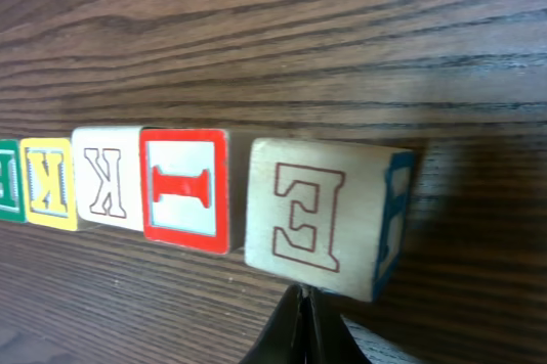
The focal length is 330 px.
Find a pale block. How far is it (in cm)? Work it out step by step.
Location: (312, 221)
Endpoints: (314, 285), (334, 142)
Apparent span = sqrt((334 - 314)^2 + (285 - 142)^2) = 144 px
Actual span: about 3.0 cm
Depth = focal length * actual span / apparent span = 330 * 3.0 / 144 = 6.9 cm
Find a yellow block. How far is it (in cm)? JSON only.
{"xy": [49, 183], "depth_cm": 10.7}
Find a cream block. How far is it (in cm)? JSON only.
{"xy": [109, 188], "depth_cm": 9.5}
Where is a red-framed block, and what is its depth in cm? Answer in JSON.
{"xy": [184, 189], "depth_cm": 8.2}
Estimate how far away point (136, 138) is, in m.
0.087
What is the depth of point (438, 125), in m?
0.084
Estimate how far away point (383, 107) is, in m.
0.089
